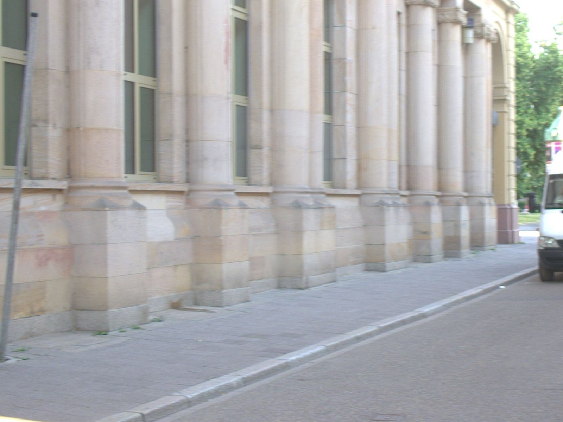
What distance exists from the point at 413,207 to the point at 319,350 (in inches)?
461

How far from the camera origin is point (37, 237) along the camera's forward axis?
12041mm

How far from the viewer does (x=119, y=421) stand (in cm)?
847

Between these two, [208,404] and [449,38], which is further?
[449,38]

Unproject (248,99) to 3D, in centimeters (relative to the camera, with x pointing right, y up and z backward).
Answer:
(-50, 166, -1809)

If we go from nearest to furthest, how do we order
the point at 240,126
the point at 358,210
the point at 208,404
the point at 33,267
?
the point at 208,404 → the point at 33,267 → the point at 240,126 → the point at 358,210

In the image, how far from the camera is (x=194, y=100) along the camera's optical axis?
15.9m

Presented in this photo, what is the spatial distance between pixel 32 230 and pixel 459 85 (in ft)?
59.4

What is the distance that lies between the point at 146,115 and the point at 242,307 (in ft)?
9.12

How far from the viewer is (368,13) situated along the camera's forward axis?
74.7 feet

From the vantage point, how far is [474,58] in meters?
31.4

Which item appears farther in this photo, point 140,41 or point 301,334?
point 140,41

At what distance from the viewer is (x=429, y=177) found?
26017mm

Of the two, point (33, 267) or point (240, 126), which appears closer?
point (33, 267)

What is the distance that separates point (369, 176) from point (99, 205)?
1063 centimetres

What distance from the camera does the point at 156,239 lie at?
1413cm

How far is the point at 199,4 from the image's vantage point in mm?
15784

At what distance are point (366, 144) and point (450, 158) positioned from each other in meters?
6.46

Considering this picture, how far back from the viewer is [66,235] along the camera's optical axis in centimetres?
1261

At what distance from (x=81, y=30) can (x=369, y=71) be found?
10.5 metres

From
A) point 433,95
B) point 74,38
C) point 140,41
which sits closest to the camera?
point 74,38

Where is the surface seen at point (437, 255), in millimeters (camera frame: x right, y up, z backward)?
(3344, -941, -25855)

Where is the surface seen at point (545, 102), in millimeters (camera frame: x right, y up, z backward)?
(16038, 6535, -72962)
